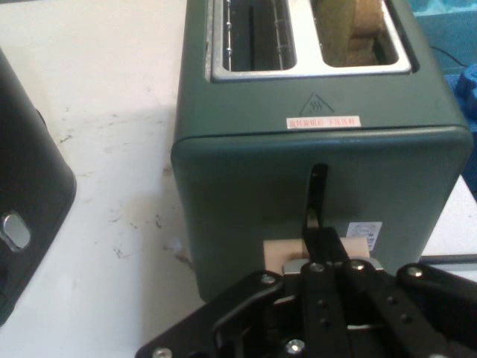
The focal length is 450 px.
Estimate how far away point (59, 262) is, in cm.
33.1
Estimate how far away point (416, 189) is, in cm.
20.2
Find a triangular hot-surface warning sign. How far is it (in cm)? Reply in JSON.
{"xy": [320, 102], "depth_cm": 19.5}
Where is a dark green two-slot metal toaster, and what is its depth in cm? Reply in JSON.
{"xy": [313, 142], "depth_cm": 18.4}
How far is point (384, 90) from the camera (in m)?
0.199
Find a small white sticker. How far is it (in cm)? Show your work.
Location: (323, 121)
Endpoints: (286, 124), (360, 121)
Size in the image = sqrt((360 - 286)^2 + (124 - 121)^2) = 74 px
Real size ≈ 3.0 cm
Depth = focal length * real size / size in the image = 450 * 3.0 / 74 = 18.2 cm
